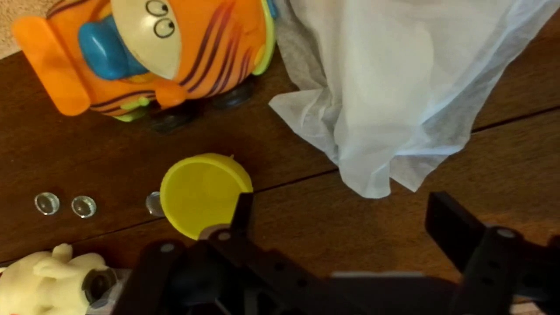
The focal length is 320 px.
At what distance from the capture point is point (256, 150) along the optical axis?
0.742 ft

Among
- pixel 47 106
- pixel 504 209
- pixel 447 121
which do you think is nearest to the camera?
pixel 447 121

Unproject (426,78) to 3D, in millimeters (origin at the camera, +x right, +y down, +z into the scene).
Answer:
(76, -43, 170)

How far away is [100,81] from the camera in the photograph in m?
0.17

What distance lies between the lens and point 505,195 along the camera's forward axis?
0.21 meters

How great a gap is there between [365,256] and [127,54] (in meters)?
0.21

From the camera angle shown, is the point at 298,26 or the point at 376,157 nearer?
the point at 376,157

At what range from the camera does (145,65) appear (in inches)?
5.84

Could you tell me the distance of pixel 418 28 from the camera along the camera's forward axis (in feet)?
0.57

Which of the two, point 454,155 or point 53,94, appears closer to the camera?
point 53,94

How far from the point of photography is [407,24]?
0.573 feet

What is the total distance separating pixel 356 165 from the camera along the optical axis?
17.0 centimetres

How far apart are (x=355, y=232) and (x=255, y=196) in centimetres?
7.8

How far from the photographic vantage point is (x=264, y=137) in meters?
0.22

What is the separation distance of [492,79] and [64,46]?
0.23 meters

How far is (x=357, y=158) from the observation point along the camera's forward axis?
16.9 cm

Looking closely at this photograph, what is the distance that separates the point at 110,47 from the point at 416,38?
0.520ft

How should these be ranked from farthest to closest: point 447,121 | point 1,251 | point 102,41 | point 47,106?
1. point 1,251
2. point 47,106
3. point 447,121
4. point 102,41

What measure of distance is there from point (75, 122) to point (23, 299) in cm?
13.8

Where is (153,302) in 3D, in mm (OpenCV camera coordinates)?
(-34, 37, 84)

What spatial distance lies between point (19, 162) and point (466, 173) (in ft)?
1.10

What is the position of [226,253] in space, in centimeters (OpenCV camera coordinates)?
(-1.8, 3.1, 10.5)

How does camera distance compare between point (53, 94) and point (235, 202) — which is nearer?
point (53, 94)
